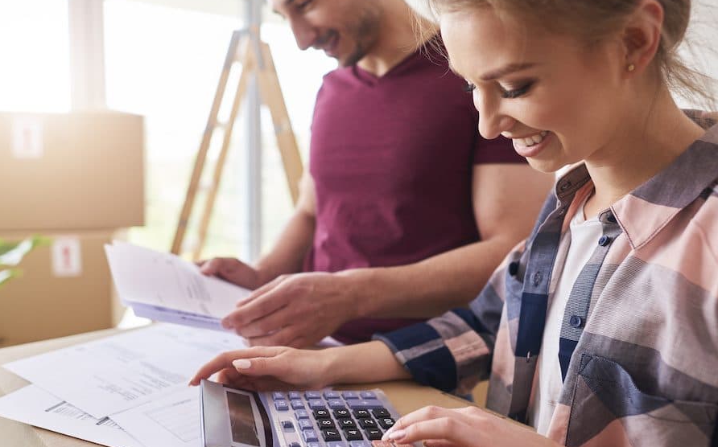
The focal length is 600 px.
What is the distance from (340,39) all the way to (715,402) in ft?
2.76

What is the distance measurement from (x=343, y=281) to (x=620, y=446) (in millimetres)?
422

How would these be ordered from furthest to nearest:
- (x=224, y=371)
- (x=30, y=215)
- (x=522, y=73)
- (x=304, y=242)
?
(x=30, y=215)
(x=304, y=242)
(x=224, y=371)
(x=522, y=73)

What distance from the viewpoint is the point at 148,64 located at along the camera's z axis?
2404mm

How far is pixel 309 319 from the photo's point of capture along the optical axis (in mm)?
782

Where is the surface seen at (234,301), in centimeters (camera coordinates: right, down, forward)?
(-18, 11, 88)

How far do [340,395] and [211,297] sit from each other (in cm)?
32

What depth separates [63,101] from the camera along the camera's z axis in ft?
7.22

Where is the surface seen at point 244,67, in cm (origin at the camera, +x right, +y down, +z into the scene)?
(-40, -55, 208)

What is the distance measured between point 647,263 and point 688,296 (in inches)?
2.0

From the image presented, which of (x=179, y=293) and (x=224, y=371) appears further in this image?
(x=179, y=293)

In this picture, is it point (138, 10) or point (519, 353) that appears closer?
point (519, 353)

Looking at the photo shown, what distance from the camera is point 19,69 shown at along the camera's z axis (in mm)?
2102

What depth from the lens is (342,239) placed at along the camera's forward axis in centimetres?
106

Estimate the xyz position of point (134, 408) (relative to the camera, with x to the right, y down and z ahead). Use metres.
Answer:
(-0.22, 0.18, 0.59)

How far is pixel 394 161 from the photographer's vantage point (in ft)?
3.25

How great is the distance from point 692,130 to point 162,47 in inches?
90.1

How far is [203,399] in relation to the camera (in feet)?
1.65

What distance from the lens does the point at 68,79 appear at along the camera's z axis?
2.19 metres

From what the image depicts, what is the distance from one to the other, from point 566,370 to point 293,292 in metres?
0.35

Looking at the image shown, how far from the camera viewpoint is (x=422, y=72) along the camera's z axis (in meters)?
1.01

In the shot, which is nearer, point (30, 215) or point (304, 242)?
point (304, 242)

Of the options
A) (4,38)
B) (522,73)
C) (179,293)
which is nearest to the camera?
(522,73)
